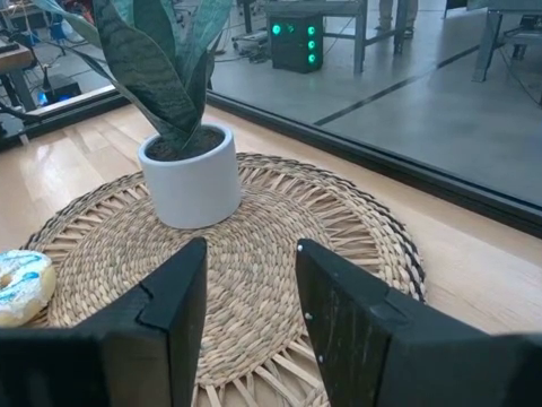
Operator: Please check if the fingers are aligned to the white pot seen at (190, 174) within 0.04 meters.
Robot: nope
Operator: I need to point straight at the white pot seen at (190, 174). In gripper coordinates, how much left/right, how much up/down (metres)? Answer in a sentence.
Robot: The sideways and vertical offset from the gripper's axis to the white pot seen at (190, 174) is 0.036 meters left and 0.039 meters down.
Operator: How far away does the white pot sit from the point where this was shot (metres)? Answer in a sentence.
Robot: From where the picture was taken, the white pot is about 0.333 meters away.
